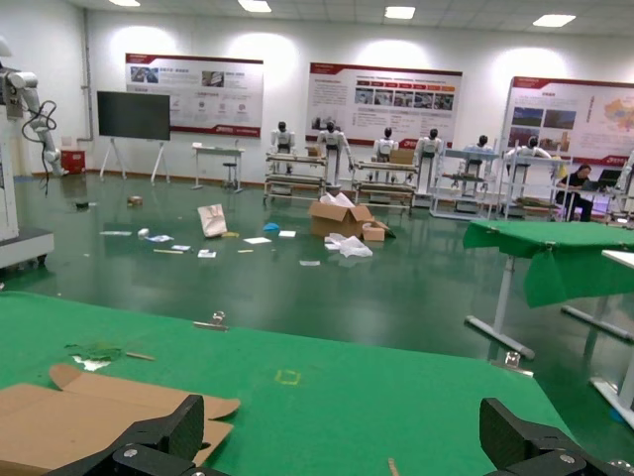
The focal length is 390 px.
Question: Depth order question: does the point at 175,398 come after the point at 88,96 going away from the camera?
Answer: No

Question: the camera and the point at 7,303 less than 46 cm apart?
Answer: No

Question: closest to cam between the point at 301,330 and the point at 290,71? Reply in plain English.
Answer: Should be the point at 301,330.

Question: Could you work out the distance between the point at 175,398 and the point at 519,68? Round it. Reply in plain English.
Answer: Roughly 684 cm in a straight line.

